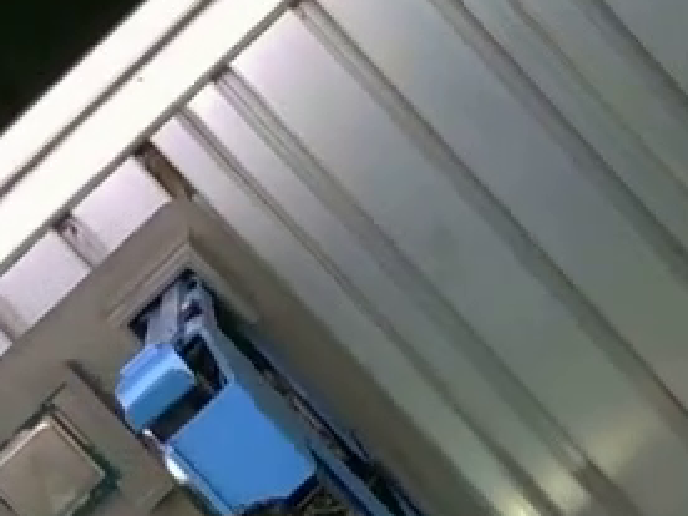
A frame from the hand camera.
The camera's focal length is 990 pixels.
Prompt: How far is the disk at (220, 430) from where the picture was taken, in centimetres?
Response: 21.0 cm.

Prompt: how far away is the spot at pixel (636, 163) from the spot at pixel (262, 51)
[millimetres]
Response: 147 mm.

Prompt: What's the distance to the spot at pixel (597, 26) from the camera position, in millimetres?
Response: 378 mm.

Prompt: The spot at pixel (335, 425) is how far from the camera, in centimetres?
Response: 35.6 cm.

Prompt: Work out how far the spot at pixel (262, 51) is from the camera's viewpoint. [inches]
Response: 14.1 in.

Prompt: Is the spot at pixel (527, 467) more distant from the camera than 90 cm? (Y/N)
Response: N.

